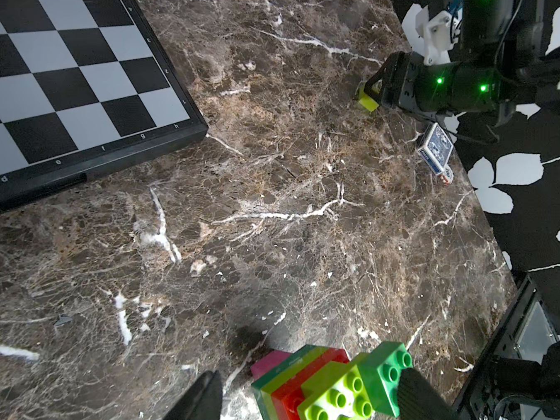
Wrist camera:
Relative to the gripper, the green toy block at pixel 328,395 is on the right.
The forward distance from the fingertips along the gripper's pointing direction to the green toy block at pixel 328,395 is 5.0cm.
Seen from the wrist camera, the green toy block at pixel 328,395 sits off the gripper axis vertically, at 8.4cm down.
